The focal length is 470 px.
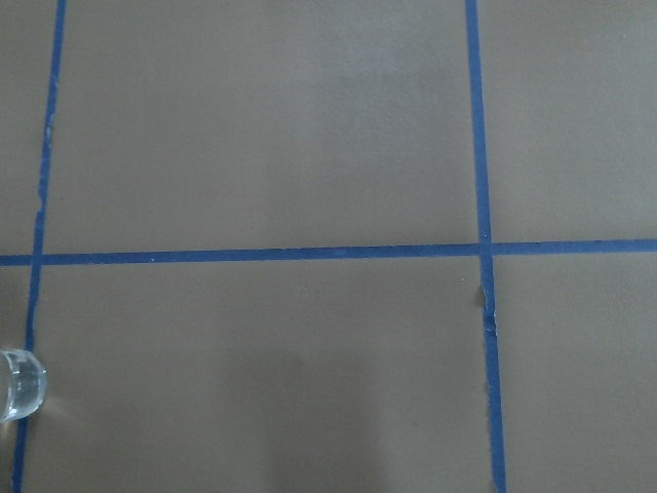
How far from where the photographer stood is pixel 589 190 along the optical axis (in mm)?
402

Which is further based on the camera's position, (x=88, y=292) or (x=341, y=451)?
(x=88, y=292)

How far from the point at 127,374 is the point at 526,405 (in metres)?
0.351

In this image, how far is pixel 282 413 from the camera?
1.355 feet

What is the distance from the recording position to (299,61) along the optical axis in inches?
18.15

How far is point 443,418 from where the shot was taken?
1.287 feet

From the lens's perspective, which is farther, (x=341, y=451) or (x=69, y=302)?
(x=69, y=302)

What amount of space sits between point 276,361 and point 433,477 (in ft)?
0.529

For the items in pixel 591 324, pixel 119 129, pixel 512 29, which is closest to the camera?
pixel 591 324

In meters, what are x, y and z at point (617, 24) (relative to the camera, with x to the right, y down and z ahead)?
(0.255, -0.196, 0.419)

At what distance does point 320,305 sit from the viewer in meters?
0.422

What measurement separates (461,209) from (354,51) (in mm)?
182

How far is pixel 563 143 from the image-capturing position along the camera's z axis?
1.348 feet

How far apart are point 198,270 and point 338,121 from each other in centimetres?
19.1

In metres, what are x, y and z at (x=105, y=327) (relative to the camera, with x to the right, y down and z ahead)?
(-0.213, 0.078, 0.451)

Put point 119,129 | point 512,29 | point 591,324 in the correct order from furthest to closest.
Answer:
point 119,129, point 512,29, point 591,324

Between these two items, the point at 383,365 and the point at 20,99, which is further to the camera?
the point at 20,99

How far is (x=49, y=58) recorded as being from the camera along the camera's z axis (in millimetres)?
507

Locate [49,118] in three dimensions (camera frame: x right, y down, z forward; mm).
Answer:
(-293, -132, 496)

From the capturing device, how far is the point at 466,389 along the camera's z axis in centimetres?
39.3

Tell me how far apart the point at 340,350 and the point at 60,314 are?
0.276 m

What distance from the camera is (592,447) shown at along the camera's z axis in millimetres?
372

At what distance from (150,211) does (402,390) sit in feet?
0.949
